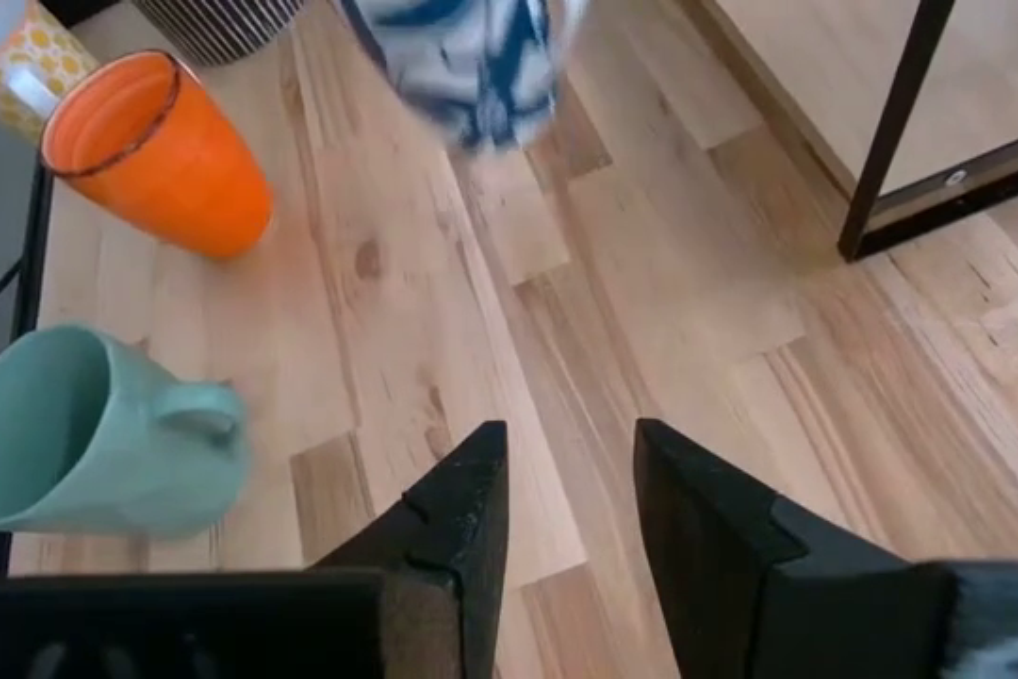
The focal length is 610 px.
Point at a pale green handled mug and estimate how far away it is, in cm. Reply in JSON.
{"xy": [95, 446], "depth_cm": 23.5}
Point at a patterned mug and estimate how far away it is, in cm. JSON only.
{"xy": [6, 36], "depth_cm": 39.2}
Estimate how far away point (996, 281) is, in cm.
25.9
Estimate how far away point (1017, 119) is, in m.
0.24
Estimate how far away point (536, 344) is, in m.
0.31
